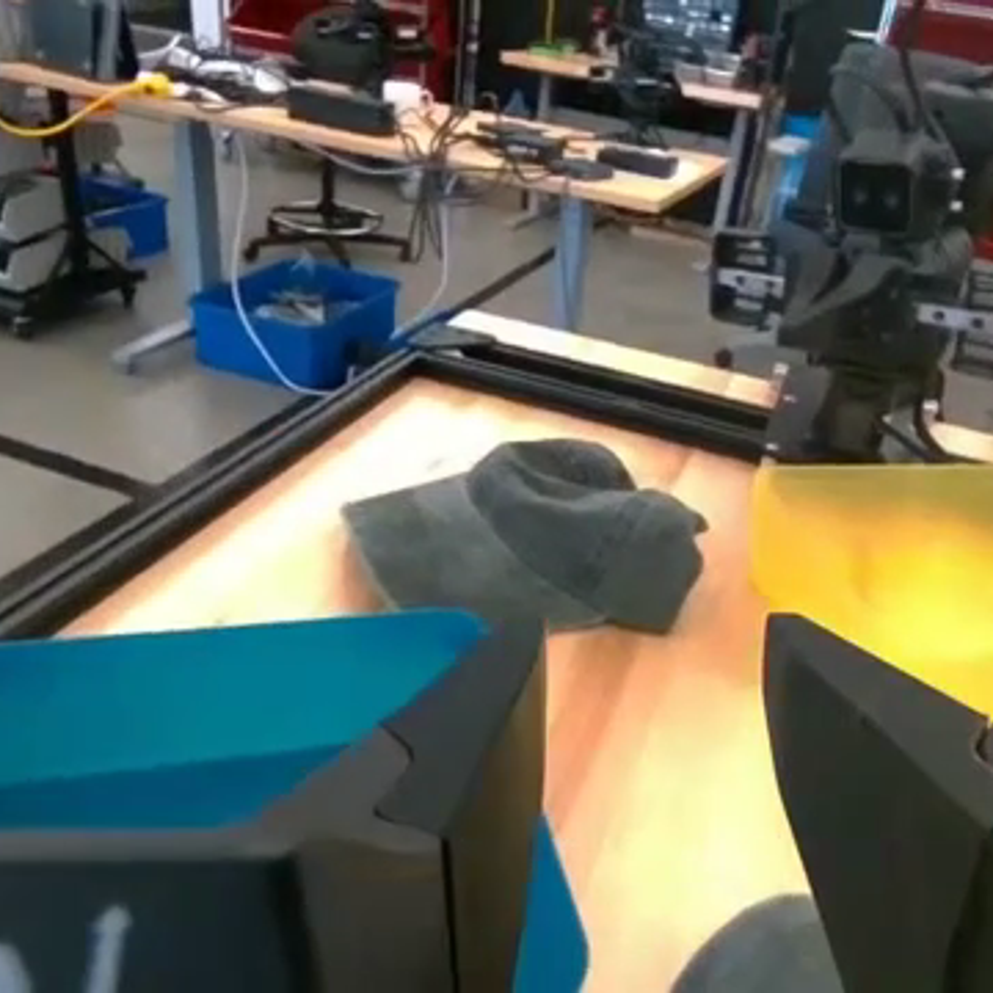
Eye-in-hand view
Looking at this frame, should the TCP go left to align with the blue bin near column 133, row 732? yes
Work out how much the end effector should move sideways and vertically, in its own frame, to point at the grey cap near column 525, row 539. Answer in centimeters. Move the gripper 4.2 cm to the left and 13.8 cm down.
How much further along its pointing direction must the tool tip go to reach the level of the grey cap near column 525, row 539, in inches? Something like 15.0 in.
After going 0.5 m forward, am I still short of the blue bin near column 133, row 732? no
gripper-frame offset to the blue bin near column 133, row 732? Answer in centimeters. The TCP reaches the blue bin near column 133, row 732 after a tool-frame translation of 19.4 cm to the left, 15.6 cm down and 21.4 cm forward.
